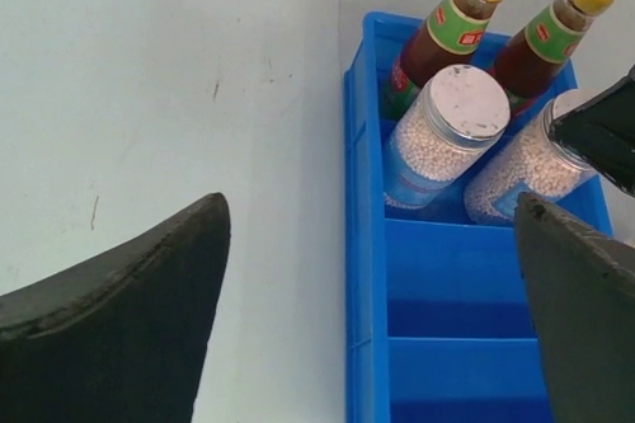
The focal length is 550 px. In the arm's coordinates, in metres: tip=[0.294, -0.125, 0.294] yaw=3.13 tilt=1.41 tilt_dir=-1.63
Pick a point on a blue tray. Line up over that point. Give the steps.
Blue tray: at (443, 386)
Spot straight below the gripper: (249, 358)
Gap right in the image ≈ 0.145 m
Gap up in the image ≈ -0.014 m
Image right, in the arm's axes = (cos(yaw), sin(yaw)) = (cos(3.13), sin(3.13)) = (-1.000, 0.012)
Image up, in the arm's axes = (-sin(yaw), cos(yaw)) = (-0.012, -1.000)
Move = gap right × image right + gap up × image up = 0.145 × (-1.000, 0.012) + (-0.014) × (-0.012, -1.000) = (-0.145, 0.016) m
New position = tip + move = (0.294, -0.125) + (-0.145, 0.016) = (0.149, -0.109) m
Length of the move = √((-0.145)² + 0.016²) = 0.146 m
Lined up before the move (within 0.02 m)? 0.146 ≥ 0.02, so no
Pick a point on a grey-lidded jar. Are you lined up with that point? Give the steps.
Grey-lidded jar: at (455, 121)
Spot straight below the gripper: (249, 358)
Gap right in the image ≈ 0.094 m
Gap up in the image ≈ 0.121 m
Image right, in the arm's axes = (cos(yaw), sin(yaw)) = (cos(3.13), sin(3.13)) = (-1.000, 0.012)
Image up, in the arm's axes = (-sin(yaw), cos(yaw)) = (-0.012, -1.000)
Move = gap right × image right + gap up × image up = 0.094 × (-1.000, 0.012) + 0.121 × (-0.012, -1.000) = (-0.095, -0.120) m
New position = tip + move = (0.294, -0.125) + (-0.095, -0.120) = (0.199, -0.245) m
Length of the move = √((-0.095)² + (-0.120)²) = 0.153 m
Lined up (within 0.02 m)? 0.153 ≥ 0.02, so no
